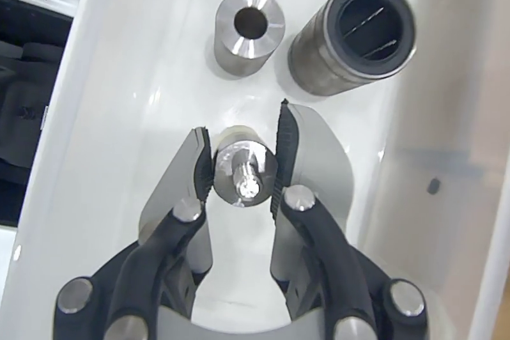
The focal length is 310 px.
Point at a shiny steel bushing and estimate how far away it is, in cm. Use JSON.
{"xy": [246, 29], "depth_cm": 17.3}
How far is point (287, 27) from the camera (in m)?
0.218
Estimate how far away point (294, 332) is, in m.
0.059
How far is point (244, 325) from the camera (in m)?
0.214
